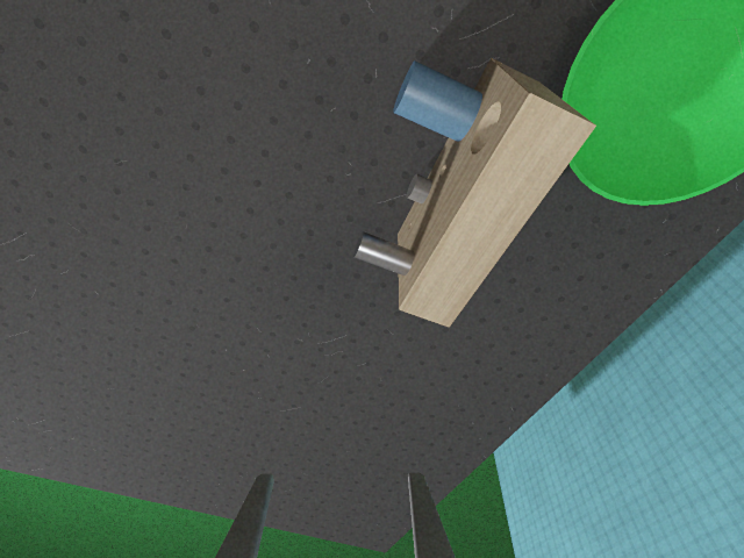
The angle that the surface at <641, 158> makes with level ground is 31°.
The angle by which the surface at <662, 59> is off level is 0°.
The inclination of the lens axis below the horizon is 54°.
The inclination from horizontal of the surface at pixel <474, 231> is 0°.
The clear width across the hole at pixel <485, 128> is 28 mm.
